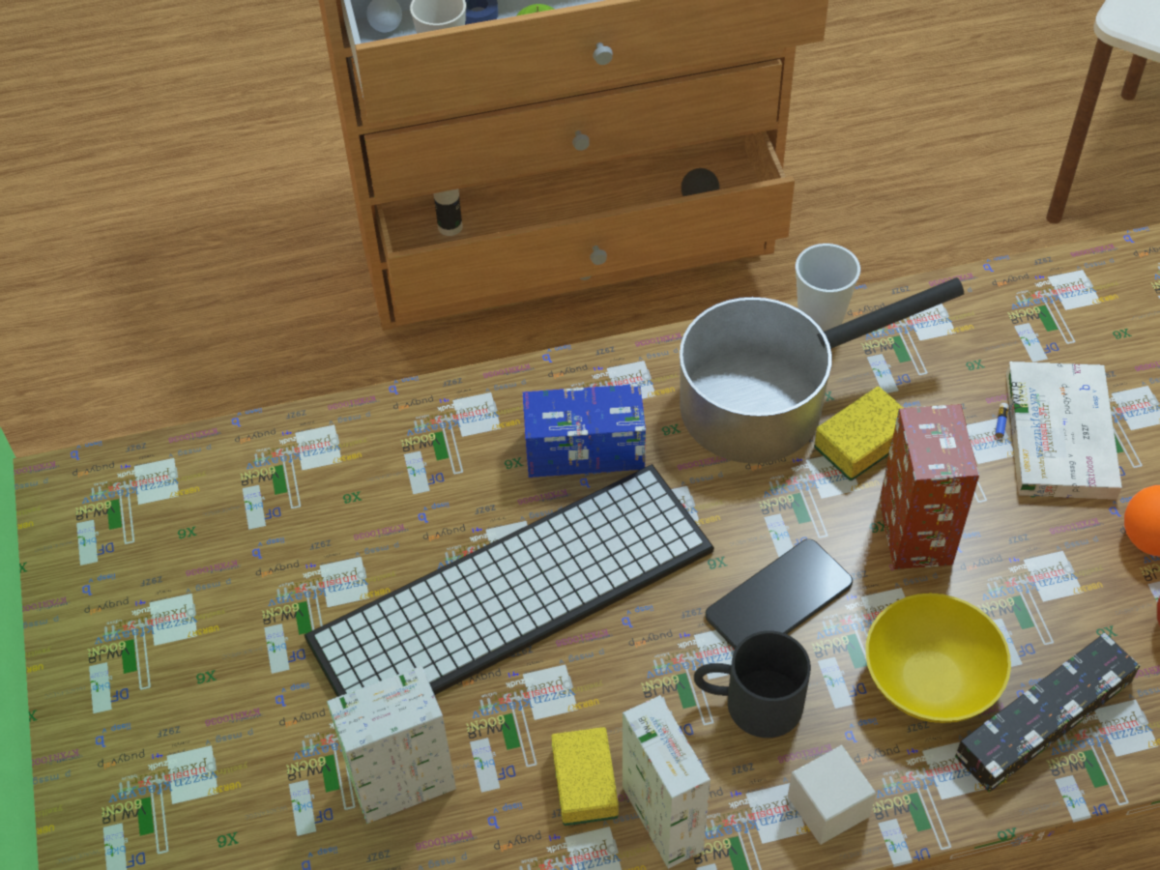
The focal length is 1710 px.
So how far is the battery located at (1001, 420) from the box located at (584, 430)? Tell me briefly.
About 0.49m, straight-line.
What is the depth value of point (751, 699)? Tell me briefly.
1.70m from the camera.
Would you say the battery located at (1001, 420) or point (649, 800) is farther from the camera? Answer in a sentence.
I think the battery located at (1001, 420).
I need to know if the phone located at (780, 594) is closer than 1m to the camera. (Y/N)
N
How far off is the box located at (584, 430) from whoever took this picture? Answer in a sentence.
I'd estimate 1.89m.
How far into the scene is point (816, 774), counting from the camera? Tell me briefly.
Somewhere near 1.66m.
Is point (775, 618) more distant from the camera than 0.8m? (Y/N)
Y
